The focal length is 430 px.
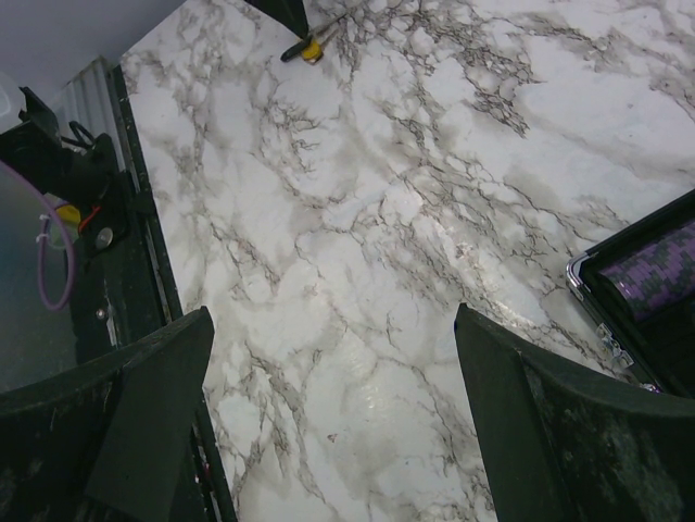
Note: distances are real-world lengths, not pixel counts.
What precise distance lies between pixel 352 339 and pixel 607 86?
30.2 cm

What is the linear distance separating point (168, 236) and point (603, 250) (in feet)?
1.456

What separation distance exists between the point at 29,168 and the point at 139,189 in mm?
121

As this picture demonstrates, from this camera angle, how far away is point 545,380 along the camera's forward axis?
8.5cm

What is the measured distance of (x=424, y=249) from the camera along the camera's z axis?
1.211 ft

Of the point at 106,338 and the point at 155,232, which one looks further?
the point at 155,232

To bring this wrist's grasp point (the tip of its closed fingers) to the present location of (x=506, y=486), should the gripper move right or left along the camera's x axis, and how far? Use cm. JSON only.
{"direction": "right", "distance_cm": 4.4}

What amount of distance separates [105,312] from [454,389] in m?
0.410

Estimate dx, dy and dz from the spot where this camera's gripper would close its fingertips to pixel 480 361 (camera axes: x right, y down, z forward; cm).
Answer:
(4.4, 0.9, -2.6)

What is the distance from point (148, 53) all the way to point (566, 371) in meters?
0.764

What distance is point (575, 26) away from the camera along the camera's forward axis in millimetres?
382

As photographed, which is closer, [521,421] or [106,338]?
[521,421]

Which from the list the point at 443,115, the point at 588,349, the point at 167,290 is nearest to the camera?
the point at 588,349

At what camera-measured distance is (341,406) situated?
35.3cm

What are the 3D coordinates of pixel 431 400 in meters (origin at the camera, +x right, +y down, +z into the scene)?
(0.062, 0.105, 0.326)

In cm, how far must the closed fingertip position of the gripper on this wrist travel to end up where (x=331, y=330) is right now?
23.4

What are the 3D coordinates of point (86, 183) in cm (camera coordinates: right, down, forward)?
(-33.8, -10.2, 54.1)

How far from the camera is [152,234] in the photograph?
52.4cm

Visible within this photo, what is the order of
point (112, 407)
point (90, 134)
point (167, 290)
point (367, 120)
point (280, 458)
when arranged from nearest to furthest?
point (112, 407), point (280, 458), point (367, 120), point (167, 290), point (90, 134)

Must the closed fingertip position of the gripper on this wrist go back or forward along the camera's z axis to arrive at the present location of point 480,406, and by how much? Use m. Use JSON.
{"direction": "back", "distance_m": 0.026}

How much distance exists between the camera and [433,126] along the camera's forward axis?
40.6cm

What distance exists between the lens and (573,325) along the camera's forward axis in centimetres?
30.5

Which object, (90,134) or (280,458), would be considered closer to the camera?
(280,458)

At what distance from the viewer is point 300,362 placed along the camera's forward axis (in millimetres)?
381

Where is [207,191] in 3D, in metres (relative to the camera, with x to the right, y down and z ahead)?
(-0.168, -0.084, 0.502)

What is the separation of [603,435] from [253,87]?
0.552 meters

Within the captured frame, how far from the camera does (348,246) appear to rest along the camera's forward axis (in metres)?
0.401
